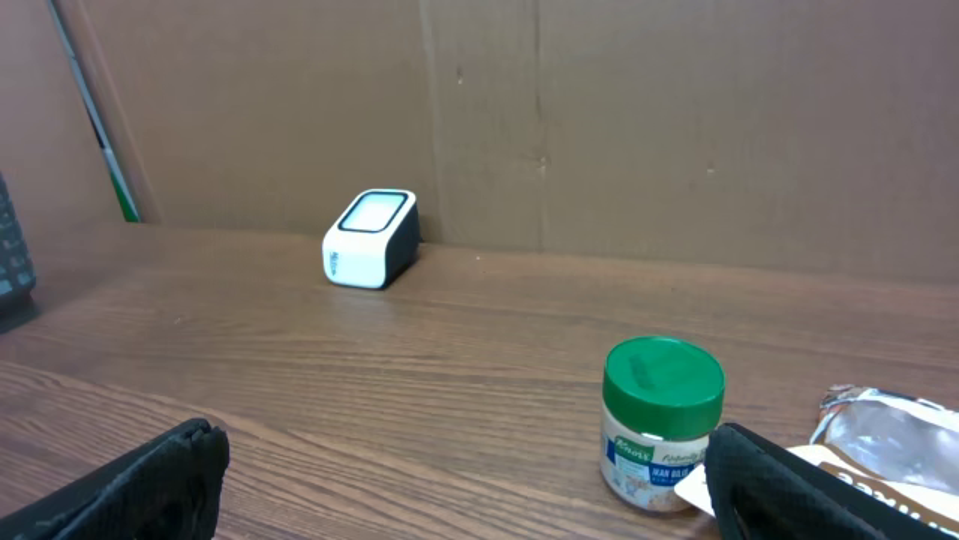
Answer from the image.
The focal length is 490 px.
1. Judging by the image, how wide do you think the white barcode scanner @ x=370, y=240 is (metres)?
Just about 0.121 m.
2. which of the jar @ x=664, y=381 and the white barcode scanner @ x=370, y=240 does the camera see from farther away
My answer is the white barcode scanner.
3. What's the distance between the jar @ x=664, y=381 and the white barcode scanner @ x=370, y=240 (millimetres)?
Roughly 390 mm.
